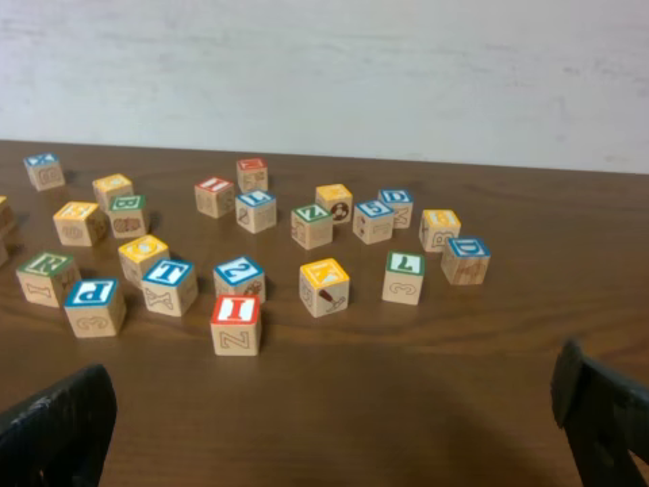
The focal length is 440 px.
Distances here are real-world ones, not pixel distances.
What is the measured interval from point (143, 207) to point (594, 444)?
0.408 m

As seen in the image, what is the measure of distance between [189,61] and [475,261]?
422mm

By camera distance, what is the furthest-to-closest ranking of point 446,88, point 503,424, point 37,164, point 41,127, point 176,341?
point 41,127 → point 446,88 → point 37,164 → point 176,341 → point 503,424

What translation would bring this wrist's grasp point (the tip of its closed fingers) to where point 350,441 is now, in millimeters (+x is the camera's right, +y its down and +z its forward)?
(15, 81, 159)

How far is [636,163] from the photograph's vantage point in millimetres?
592

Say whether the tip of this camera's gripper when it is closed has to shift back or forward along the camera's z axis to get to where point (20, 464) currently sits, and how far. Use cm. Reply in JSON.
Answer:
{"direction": "back", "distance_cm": 2.8}

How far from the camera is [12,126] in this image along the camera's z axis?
1.968 ft

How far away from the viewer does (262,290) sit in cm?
33.9

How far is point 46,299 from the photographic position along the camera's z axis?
0.334 metres

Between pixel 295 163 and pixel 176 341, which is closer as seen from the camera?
pixel 176 341

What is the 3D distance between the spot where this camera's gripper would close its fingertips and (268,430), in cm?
18.4

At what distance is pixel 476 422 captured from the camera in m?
0.267

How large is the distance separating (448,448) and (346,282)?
5.20 inches

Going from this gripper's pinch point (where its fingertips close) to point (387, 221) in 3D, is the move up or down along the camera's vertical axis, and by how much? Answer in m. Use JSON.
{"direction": "up", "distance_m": 0.056}

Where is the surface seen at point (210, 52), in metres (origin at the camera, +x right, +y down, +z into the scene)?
(-0.141, -0.236, 0.539)

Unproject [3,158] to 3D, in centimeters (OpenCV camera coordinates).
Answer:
(-41.1, -10.8, 56.0)

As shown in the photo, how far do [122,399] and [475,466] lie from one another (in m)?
0.214

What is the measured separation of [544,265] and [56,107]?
62.5 cm

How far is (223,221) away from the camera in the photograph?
0.453 metres

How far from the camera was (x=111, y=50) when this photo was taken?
0.543 metres

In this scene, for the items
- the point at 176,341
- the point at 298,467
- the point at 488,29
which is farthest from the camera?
the point at 488,29

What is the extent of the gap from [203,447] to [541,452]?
0.194 m

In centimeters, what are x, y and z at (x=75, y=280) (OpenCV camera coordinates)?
(-19.8, 2.9, 34.8)

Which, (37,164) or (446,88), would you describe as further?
(446,88)

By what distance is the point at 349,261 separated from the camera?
1.318 feet

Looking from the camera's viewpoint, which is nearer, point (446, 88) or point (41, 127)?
point (446, 88)

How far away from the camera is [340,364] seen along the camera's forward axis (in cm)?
30.1
